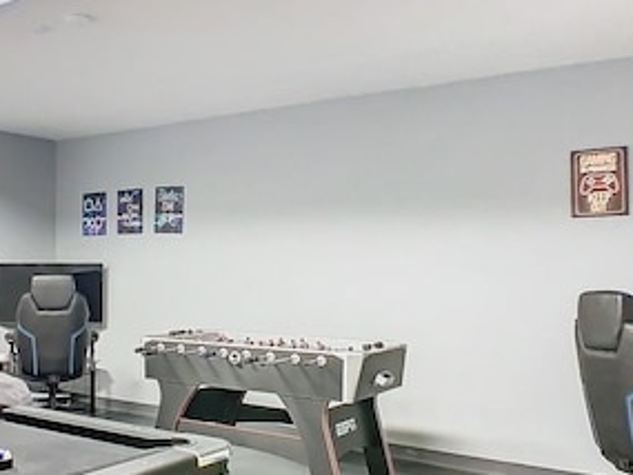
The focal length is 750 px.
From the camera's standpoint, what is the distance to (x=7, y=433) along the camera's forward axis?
2.28 meters

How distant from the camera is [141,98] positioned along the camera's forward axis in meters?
5.42

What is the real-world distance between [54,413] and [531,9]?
9.49 feet

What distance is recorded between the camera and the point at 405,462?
517 centimetres

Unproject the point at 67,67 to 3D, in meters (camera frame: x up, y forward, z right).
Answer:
(1.06, 4.54, -1.55)

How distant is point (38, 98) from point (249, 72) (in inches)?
66.0

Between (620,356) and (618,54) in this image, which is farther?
(618,54)

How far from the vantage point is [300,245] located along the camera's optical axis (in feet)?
18.7

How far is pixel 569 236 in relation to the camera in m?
4.81

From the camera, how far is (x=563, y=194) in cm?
484

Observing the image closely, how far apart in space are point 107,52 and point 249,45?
82 centimetres

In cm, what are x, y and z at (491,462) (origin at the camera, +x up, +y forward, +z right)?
(-144, 493, 108)

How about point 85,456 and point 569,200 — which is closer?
point 85,456

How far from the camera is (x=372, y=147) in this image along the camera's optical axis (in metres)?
5.45

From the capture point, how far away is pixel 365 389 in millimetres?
4052

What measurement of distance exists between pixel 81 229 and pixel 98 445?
16.4 ft

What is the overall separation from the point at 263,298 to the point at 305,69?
1866 mm

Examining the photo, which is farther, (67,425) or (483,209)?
(483,209)

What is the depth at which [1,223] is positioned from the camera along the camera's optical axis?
642cm

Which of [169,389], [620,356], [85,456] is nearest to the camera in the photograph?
[85,456]

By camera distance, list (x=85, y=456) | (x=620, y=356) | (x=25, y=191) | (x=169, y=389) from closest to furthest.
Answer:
(x=85, y=456) < (x=620, y=356) < (x=169, y=389) < (x=25, y=191)

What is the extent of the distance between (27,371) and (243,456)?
1.81m

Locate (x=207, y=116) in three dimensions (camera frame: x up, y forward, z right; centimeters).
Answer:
(98, 611, -90)
